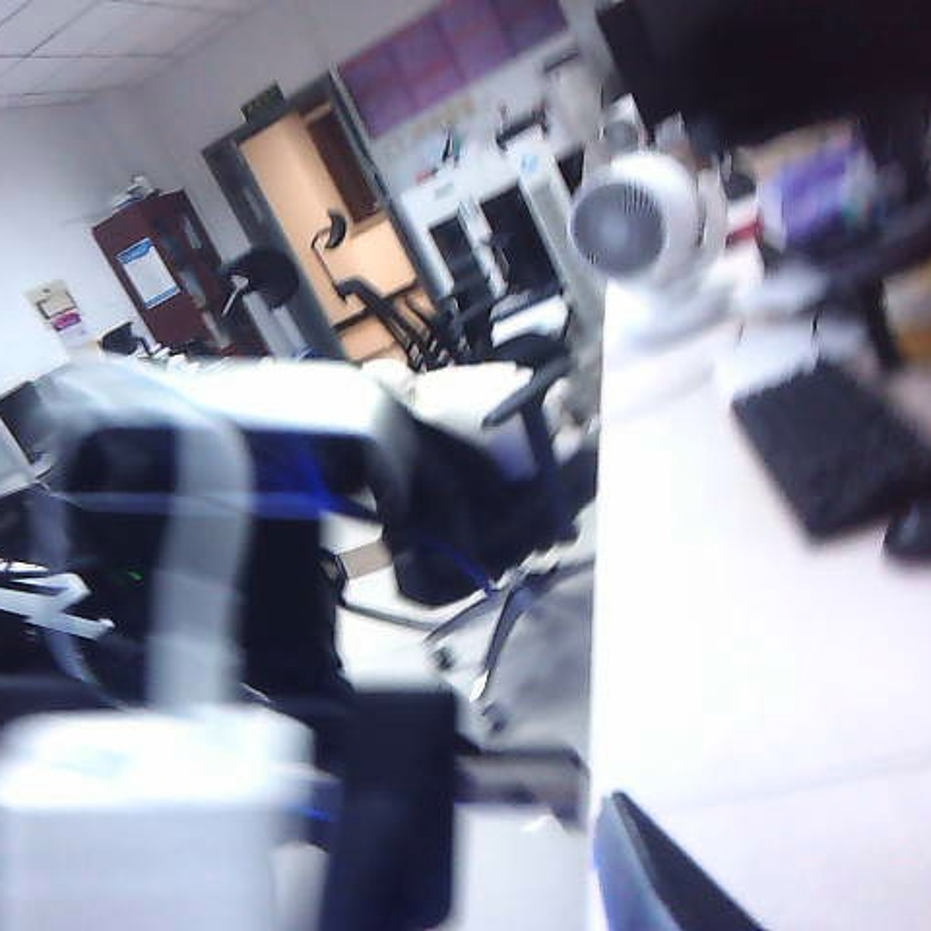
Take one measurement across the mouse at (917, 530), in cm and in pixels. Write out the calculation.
Physical size ≈ 4.7 cm
Edge pixels: (917, 503), (917, 561)
Size in the image = 561 - 503 = 58 px
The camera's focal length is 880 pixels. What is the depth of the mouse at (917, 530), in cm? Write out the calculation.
Depth = focal length * physical size / size in the image = 880 * 4.7 / 58 = 71.3 cm
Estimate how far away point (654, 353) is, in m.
1.468
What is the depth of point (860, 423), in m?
0.872
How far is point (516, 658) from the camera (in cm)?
184.0
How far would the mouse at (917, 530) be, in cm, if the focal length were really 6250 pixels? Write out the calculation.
Depth = focal length * physical size / size in the image = 6250 * 4.7 / 58 = 506.5 cm
